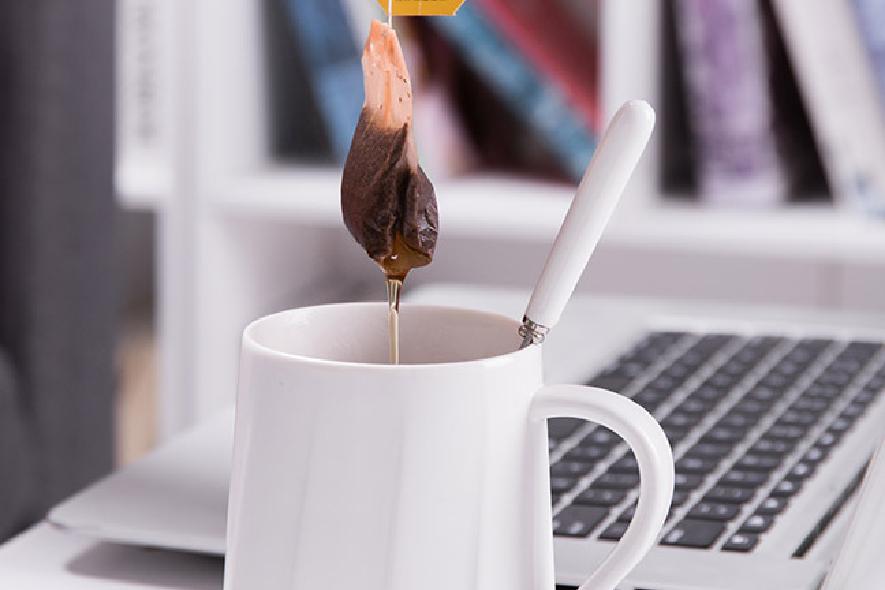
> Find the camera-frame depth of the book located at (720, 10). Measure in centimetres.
around 135.2 centimeters
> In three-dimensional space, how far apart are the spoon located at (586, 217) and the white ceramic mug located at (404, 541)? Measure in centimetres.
around 9.3 centimeters
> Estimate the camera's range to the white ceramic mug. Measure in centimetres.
around 56.2 centimeters
